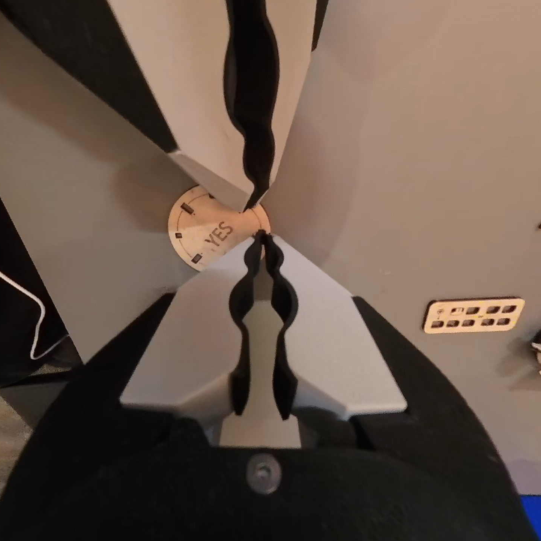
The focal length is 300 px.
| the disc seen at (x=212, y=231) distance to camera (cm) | 15.7 |
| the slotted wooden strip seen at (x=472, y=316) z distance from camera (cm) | 18.6 |
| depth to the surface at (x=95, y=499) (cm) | 4.7 |
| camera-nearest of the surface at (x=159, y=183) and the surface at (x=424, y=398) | surface at (x=424, y=398) |
